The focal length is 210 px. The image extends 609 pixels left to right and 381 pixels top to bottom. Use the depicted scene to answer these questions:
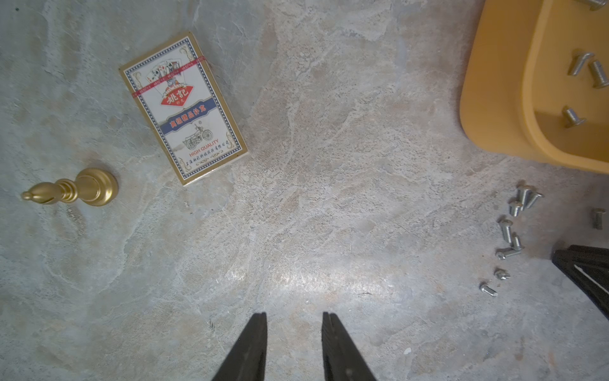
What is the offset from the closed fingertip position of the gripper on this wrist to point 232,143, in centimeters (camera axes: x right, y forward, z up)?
(-5.0, 6.7, 8.8)

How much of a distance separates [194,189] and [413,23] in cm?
22.3

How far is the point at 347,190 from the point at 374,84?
0.284ft

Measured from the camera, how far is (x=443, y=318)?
0.22 metres

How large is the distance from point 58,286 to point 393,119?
32.6 centimetres

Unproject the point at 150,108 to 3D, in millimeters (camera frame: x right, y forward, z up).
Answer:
(-107, 154, 60)

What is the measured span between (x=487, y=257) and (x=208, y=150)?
27.9cm

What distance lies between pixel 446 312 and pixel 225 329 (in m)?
0.23

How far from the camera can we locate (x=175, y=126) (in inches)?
6.19

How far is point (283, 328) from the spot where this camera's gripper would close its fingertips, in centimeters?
13.6

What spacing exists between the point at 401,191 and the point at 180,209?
0.20 m

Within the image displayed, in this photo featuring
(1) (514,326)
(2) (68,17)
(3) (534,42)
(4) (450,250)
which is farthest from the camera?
(1) (514,326)

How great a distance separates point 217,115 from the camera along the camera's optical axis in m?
0.16

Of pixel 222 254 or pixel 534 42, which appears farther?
pixel 222 254

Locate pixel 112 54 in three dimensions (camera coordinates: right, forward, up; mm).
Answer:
(-141, 162, 102)

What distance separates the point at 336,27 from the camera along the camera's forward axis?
171 millimetres

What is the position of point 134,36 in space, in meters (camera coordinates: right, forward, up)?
(-0.123, 0.161, 0.114)

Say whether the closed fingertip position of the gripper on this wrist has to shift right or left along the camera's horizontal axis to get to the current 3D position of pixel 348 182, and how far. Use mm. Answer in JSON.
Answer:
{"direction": "right", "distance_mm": 45}

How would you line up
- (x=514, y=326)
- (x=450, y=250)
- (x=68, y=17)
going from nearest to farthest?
1. (x=68, y=17)
2. (x=450, y=250)
3. (x=514, y=326)

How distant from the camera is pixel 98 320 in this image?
19.5cm

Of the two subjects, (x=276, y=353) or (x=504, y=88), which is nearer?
(x=504, y=88)

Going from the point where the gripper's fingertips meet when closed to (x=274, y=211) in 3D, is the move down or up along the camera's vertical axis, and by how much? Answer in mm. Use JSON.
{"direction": "up", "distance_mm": 39}

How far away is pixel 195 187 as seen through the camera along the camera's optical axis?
7.20 inches

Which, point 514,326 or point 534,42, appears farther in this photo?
point 514,326

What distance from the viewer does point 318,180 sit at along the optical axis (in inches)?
7.48

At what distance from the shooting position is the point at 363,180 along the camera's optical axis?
0.632 feet

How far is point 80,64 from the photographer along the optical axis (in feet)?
0.53
